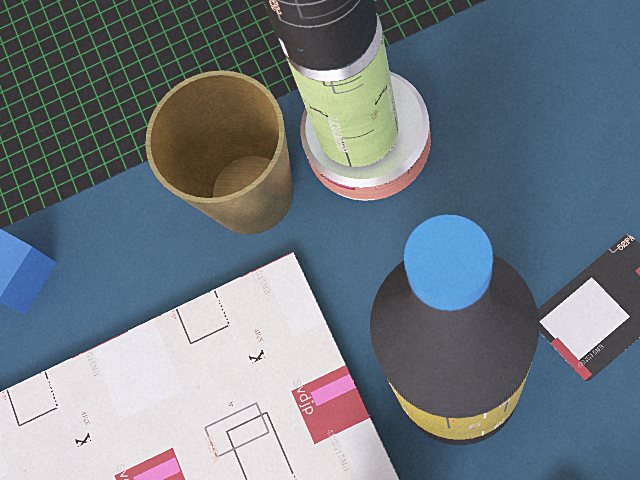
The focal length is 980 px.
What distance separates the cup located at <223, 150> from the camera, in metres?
0.665
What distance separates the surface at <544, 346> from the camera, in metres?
0.619
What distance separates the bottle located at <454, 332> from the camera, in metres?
0.382
